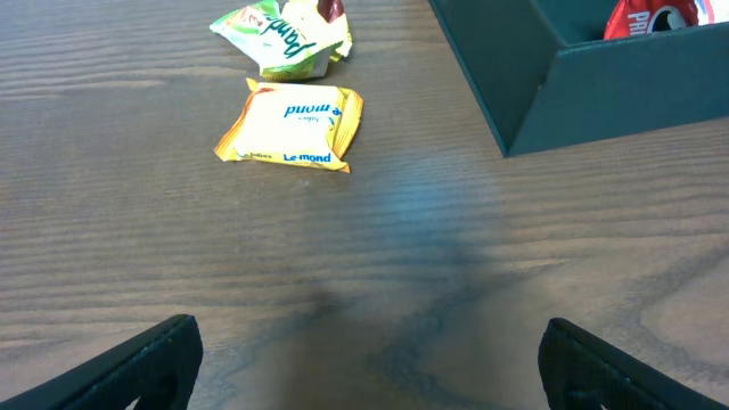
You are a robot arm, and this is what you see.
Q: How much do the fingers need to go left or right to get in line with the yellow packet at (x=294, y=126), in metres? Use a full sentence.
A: The left/right displacement of the yellow packet at (x=294, y=126) relative to the tool tip is 0.042 metres to the left.
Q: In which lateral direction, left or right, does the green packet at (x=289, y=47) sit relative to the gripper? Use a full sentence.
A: For alignment with the green packet at (x=289, y=47), the direction of travel is left.
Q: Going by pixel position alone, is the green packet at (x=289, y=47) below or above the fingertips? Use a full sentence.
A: In the image, the green packet at (x=289, y=47) is above the fingertips.
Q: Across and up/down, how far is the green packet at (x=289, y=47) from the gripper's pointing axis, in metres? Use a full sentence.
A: To center the green packet at (x=289, y=47) on the tool axis, the gripper moves 0.049 metres to the left and 0.059 metres up.
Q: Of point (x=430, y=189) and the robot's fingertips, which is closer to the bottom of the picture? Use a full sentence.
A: The robot's fingertips are nearer the bottom of the picture than point (x=430, y=189).
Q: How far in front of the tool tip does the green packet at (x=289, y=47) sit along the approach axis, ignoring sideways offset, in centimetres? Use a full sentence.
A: The gripper's remaining advance to be level with the green packet at (x=289, y=47) is 18.6 centimetres.
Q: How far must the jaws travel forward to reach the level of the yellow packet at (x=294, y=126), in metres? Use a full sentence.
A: Depth-wise, along the approach, the yellow packet at (x=294, y=126) lies in front of the fingers by 0.144 metres.
